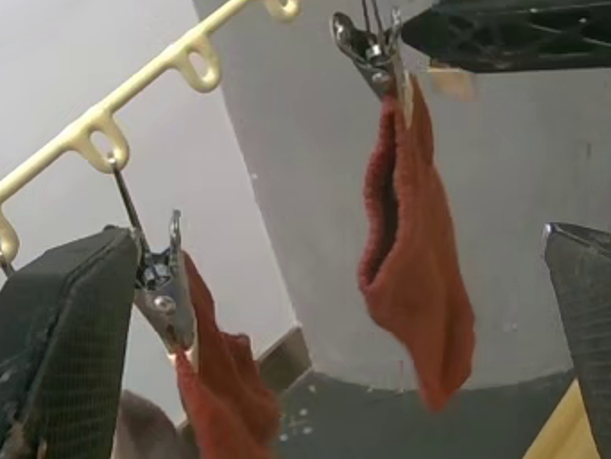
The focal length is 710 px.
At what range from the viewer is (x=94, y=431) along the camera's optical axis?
0.260 ft

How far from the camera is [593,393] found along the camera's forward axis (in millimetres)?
94

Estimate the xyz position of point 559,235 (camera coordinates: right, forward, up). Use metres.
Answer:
(0.037, 0.105, -0.001)

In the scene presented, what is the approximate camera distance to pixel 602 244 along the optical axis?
3.71 inches

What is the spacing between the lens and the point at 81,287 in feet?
0.255

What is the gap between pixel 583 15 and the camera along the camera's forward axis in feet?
0.539

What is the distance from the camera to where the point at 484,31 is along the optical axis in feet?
0.598

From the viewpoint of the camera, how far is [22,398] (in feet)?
0.207

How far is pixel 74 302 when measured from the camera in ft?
0.246

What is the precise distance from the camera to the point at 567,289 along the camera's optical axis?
102 mm
